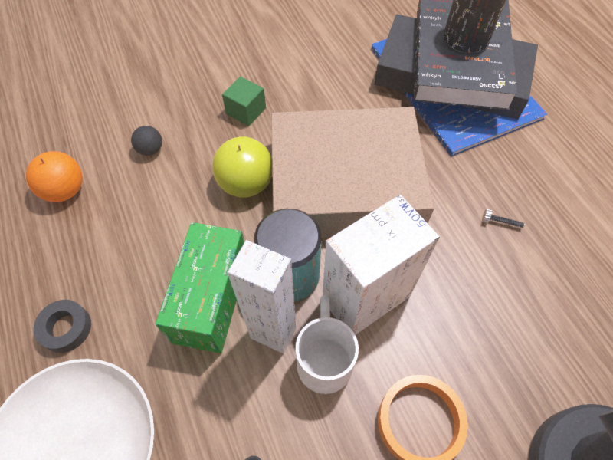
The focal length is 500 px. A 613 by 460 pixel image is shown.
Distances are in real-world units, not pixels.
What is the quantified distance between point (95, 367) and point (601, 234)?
654mm

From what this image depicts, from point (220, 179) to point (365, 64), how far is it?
0.34m

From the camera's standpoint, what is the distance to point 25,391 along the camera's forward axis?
537mm

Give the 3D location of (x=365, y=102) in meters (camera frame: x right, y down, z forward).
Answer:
(0.092, -0.199, 0.780)

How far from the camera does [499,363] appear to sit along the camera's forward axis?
0.59 meters

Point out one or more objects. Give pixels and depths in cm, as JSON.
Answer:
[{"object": "book", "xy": [460, 69], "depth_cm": 69.5}, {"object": "bolt", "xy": [499, 219], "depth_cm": 66.6}, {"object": "block", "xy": [244, 100], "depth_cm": 72.4}, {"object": "mug", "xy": [326, 352], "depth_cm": 59.0}]

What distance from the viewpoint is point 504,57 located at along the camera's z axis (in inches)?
27.80

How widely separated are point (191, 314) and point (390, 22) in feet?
2.03

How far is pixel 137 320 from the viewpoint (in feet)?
2.01

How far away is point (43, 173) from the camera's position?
25.36 inches

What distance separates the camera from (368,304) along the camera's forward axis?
522mm

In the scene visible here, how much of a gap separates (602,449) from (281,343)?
0.32 meters

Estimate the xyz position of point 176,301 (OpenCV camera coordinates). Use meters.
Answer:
(-0.142, 0.078, 0.545)

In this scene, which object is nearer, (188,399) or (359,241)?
(359,241)

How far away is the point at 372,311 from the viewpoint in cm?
55.8

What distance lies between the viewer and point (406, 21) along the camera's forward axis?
2.585ft

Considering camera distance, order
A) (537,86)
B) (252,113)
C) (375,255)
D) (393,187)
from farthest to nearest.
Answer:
(537,86)
(252,113)
(393,187)
(375,255)

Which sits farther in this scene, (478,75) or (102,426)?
(478,75)
